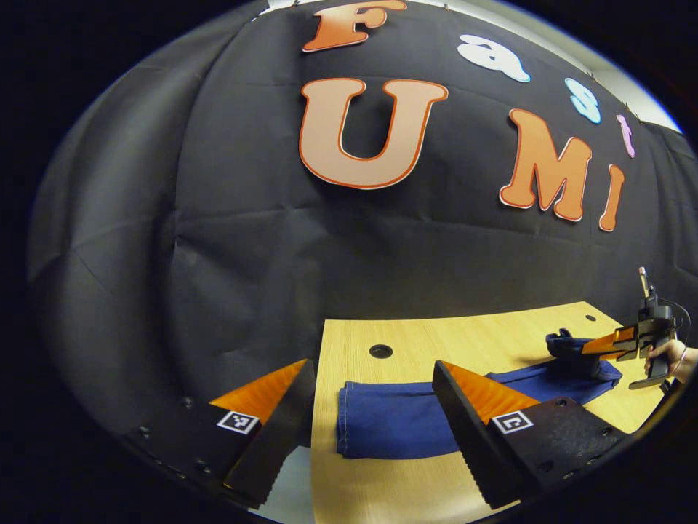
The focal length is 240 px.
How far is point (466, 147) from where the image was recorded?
1.387 ft

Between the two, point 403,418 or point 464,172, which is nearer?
point 403,418

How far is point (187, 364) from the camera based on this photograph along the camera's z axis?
43.0cm

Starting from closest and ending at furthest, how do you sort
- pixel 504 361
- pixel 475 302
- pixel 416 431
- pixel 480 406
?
1. pixel 480 406
2. pixel 416 431
3. pixel 504 361
4. pixel 475 302

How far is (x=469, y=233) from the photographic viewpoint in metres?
0.53

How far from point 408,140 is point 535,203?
1.321 feet

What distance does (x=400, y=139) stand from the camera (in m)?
0.41

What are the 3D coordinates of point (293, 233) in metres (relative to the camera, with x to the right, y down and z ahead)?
(-0.132, -0.075, 0.534)

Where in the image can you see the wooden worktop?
[410,495]

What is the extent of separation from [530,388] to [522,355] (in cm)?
15.2

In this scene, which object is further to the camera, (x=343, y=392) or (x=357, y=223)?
(x=357, y=223)

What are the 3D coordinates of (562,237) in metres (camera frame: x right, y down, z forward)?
(0.681, -0.096, 0.510)

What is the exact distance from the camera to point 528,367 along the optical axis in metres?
0.39

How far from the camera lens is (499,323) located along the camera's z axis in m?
0.60

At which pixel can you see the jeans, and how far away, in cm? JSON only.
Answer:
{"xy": [395, 418], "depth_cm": 31.9}

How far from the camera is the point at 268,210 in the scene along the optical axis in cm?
49.8

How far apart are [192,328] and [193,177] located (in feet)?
1.31

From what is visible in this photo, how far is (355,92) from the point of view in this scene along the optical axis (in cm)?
38.1

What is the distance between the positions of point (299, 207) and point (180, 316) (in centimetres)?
41.8
